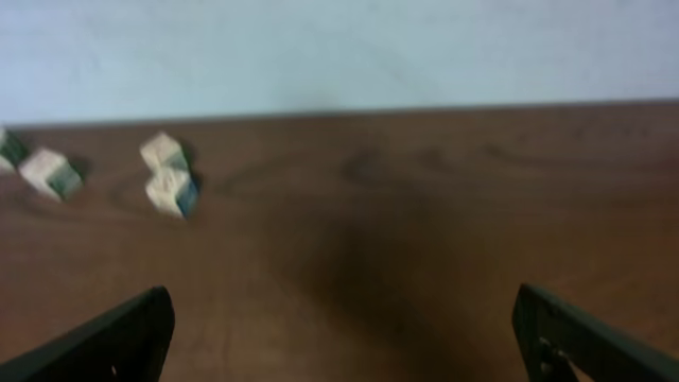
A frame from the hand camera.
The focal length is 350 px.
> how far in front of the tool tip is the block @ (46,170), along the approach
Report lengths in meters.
~0.232 meters
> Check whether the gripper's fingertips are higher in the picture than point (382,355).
yes
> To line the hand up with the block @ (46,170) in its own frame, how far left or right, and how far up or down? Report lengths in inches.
left by 11.1 inches; down by 1.9 inches
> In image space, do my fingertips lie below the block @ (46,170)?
yes
